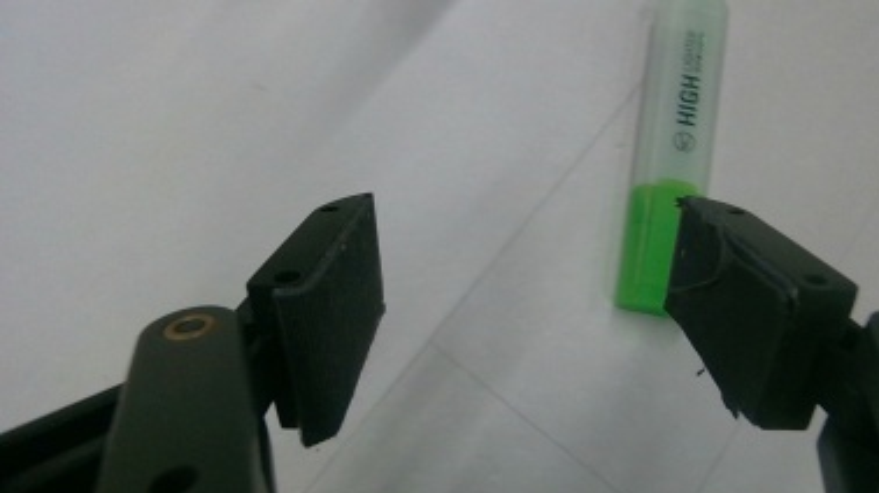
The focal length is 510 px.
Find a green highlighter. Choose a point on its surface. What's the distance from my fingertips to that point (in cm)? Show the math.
Where the fingertips would meet: at (515, 257), depth ≈ 10.8 cm
Green highlighter: at (680, 101), depth ≈ 16.9 cm
Ahead = object depth − fingertip depth = 16.9 − 10.8 = 6.1 cm
Right of the fingertips ≈ 5.8 cm
Down from the fingertips ≈ -5.5 cm
Distance = √(ahead² + right² + down²) = √(6.1² + 5.8² + (-5.5)²) = 10.1 cm
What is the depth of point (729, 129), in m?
0.18
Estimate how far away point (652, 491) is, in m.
0.15
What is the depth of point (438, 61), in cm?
18.5
